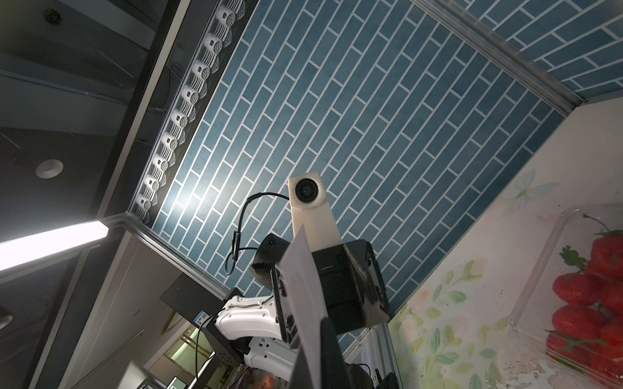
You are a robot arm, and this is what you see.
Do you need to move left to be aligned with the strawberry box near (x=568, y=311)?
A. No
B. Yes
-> A.
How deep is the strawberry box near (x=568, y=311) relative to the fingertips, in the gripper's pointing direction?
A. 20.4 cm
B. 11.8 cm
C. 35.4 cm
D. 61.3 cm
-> B.
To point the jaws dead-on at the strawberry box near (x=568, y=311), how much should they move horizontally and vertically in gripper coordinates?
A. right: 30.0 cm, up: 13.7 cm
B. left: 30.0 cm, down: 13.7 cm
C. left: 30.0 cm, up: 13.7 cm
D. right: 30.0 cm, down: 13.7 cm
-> D.
